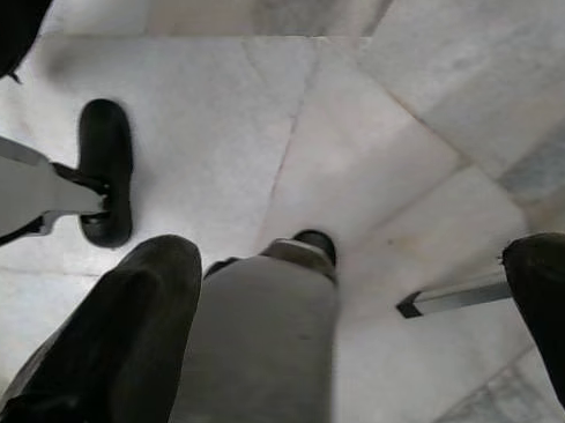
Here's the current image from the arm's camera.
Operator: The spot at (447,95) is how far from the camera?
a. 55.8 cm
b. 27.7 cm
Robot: a
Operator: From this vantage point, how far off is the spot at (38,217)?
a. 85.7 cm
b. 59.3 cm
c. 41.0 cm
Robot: c
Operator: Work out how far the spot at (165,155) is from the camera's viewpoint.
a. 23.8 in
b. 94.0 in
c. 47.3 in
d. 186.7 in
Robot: a
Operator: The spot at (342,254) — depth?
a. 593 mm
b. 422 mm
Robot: a
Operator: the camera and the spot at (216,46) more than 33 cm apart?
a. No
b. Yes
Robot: b
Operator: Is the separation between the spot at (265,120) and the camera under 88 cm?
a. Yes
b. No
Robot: a
